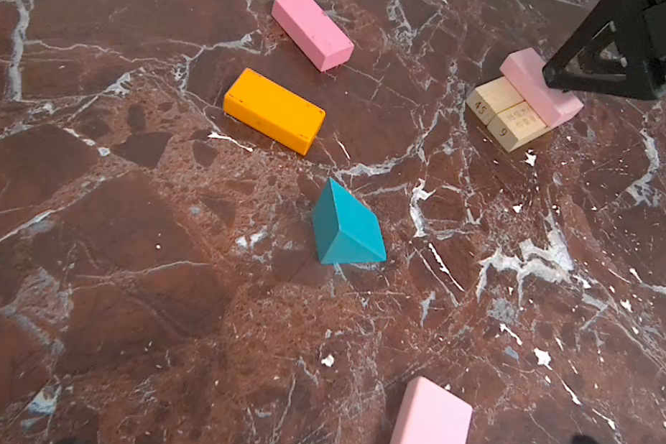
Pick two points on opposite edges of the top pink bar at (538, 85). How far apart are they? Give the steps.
Real size ≈ 6.4 cm
Edges: (510, 54), (569, 120)
Size in the image = √((569 - 510)² + (120 - 54)²) = 89 px
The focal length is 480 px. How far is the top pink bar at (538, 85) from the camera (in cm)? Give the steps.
Depth = focal length · real size / size in the image = 480 · 6.4 / 89 = 34.5 cm
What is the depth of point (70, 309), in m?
0.22
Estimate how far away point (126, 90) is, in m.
0.29
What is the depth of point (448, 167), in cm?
33.3
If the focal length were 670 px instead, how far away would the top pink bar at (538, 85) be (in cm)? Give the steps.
Depth = focal length · real size / size in the image = 670 · 6.4 / 89 = 48.2 cm
